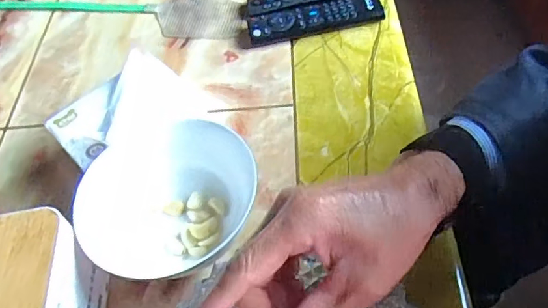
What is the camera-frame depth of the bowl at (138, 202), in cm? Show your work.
Opposite edges: (73, 198), (255, 198)
True size across the line of sight ≈ 15.5 cm
Size in the image = 255 - 73 = 182 px
Focal length ≈ 470 px
Distance from the camera = focal length · true size / size in the image = 470 · 15.5 / 182 = 40.0 cm
